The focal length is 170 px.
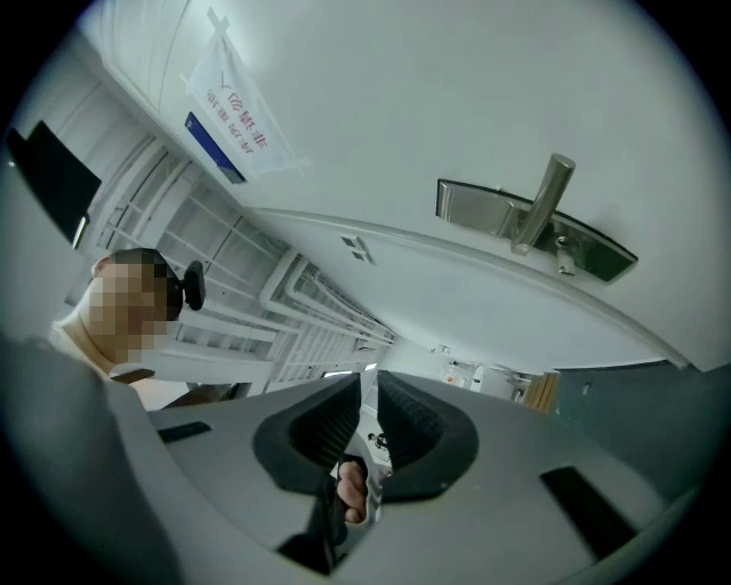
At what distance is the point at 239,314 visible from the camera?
1.248 metres

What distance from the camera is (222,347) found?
1.320 metres

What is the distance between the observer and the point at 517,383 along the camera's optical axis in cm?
201.0

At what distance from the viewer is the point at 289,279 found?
1530 mm

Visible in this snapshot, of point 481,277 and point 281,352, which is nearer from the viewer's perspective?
point 481,277

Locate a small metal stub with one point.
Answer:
(562,261)

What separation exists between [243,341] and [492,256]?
2054mm

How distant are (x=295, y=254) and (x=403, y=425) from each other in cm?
160.6

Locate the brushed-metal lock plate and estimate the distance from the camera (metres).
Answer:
[474,203], 0.243 metres

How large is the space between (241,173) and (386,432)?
0.831m

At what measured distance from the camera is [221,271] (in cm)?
114.0

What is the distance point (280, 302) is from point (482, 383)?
303.7 centimetres

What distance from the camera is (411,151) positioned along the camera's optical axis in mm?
226

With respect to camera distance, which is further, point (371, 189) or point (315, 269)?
point (315, 269)

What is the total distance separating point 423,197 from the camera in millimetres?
305

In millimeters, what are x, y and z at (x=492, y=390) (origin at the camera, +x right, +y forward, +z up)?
(1950, 2132, -1581)

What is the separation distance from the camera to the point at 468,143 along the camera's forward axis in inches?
6.69

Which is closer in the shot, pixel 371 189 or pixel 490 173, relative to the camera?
pixel 490 173

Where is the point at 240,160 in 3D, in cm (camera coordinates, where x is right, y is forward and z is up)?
(-43.0, 42.2, 43.4)
